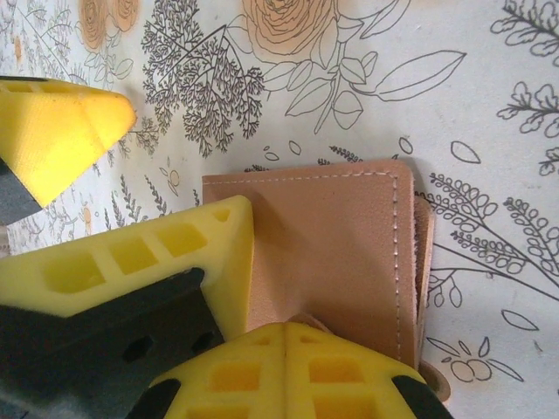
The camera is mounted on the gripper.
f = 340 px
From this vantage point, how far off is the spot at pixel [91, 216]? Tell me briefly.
That's 23 centimetres.
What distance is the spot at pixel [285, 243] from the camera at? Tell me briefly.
Close to 10 centimetres.
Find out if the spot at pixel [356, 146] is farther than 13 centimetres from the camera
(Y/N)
N.
